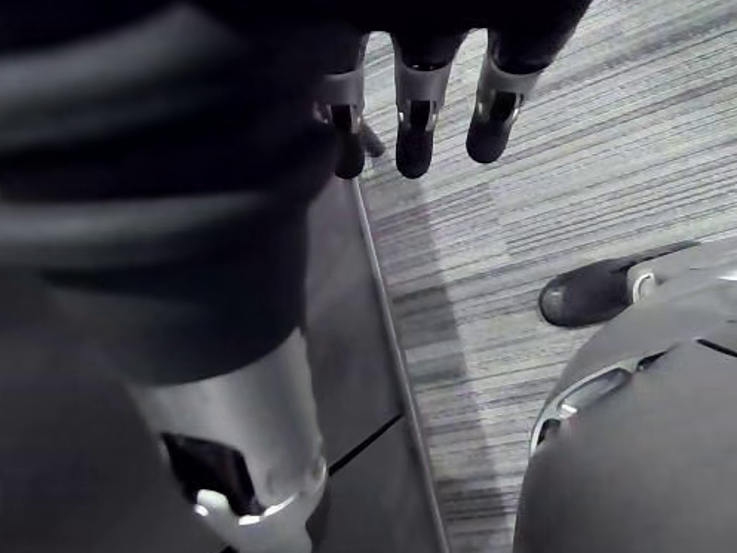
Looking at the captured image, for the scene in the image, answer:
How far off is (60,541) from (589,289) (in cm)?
53.7

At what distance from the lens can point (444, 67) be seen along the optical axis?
0.121m

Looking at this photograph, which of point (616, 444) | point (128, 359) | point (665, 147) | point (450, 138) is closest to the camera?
point (128, 359)

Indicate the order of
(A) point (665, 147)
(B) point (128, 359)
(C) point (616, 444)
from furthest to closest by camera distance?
(A) point (665, 147) > (C) point (616, 444) > (B) point (128, 359)

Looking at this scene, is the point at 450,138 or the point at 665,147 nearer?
the point at 665,147

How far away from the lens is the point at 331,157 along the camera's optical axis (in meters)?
0.062

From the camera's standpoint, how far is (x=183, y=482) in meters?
0.076

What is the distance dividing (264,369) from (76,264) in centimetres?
2.9

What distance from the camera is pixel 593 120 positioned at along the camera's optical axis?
0.574 metres

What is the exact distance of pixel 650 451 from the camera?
102mm

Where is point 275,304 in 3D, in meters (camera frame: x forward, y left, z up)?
(0.065, 0.014, -0.004)

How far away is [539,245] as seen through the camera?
59.0cm

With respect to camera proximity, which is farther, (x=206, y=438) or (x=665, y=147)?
(x=665, y=147)

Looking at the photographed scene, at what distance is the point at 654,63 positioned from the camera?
1.806ft

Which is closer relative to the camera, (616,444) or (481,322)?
(616,444)

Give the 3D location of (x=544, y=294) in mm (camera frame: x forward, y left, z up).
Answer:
(566, -224, -22)

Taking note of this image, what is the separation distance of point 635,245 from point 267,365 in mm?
591

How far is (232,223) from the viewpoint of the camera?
53mm

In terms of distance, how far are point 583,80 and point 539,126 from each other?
7.8 cm

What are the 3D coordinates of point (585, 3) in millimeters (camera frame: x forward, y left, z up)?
(75, -37, 47)

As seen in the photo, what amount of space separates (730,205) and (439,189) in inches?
13.68

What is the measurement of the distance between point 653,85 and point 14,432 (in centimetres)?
68.1

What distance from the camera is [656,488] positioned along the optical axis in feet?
0.299
